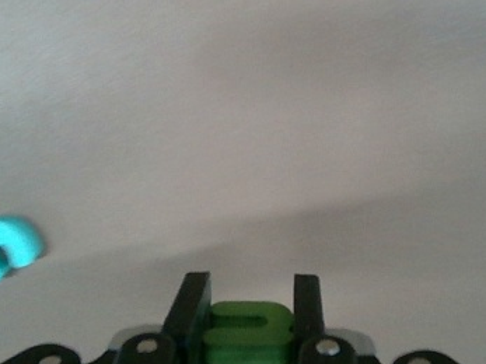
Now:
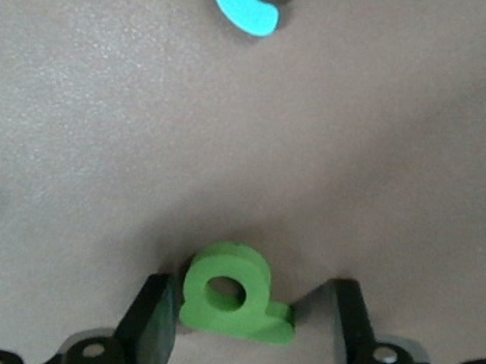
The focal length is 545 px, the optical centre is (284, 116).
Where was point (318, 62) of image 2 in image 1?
[27, 304]
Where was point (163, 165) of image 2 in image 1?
out of view
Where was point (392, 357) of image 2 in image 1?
on the gripper
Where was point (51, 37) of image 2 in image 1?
out of view
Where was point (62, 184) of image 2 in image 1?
out of view
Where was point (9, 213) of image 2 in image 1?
out of view
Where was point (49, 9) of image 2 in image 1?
out of view
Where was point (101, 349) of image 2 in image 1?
on the gripper
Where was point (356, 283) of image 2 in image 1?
on the gripper
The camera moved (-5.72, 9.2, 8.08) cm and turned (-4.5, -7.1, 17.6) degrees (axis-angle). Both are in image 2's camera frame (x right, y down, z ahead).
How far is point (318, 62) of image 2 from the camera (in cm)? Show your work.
Same point in image 1: (27, 304)
Lens distortion: small
Without the rotation = (27, 304) rotated by (4.5, 7.1, -17.6) degrees = (167, 305)
Parallax in y = 305 - 62 = 243 px
Pixels from centre = 305 - 116 = 189 px
Depth = (focal length · move down - pixels from centre · move ahead) / parallax = (545 · 9.2 - 189 · 8.08) / 243 = (5014 - 1527.12) / 243 = 3486.88 / 243 = 14.3 cm
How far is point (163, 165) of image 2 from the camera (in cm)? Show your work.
Same point in image 1: out of view, so can't triangulate
Estimated depth ≈ 14.8 cm
